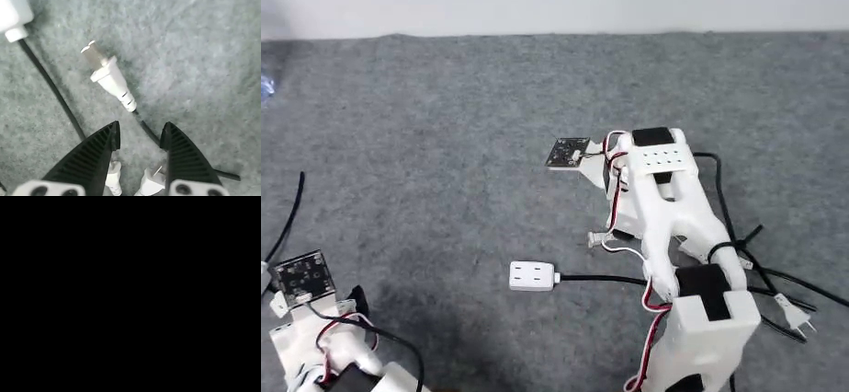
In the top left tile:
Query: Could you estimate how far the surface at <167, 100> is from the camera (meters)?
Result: About 0.147 meters.
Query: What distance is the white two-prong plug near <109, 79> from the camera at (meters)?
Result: About 0.131 meters.
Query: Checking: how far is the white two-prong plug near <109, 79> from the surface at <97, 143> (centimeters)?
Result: About 4.7 centimeters.
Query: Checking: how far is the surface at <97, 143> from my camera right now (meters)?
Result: About 0.105 meters.
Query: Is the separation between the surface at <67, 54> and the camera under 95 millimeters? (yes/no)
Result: No.
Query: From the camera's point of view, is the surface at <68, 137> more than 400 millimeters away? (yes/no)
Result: No.
